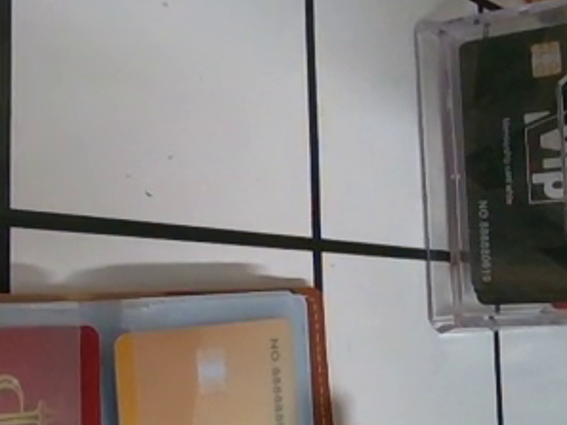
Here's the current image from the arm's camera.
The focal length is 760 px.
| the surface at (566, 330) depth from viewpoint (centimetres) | 33.4 |
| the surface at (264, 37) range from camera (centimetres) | 21.7 |
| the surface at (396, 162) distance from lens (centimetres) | 25.7 |
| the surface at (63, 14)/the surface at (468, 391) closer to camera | surface at (63, 14) |
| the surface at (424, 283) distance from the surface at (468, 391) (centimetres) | 4.5 |
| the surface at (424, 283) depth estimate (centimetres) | 26.2 |
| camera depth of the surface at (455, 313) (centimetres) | 27.3 |
